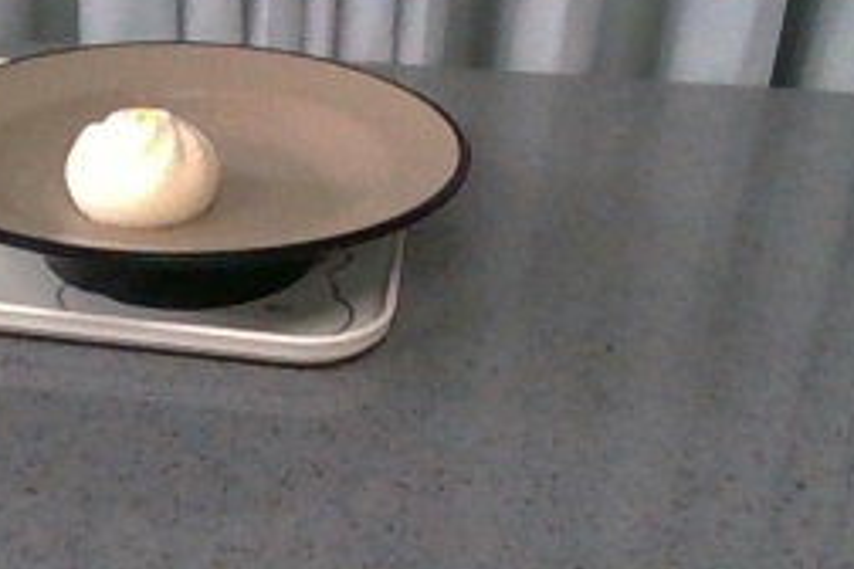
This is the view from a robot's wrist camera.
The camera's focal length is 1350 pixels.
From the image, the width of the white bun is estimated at 5.7 centimetres.
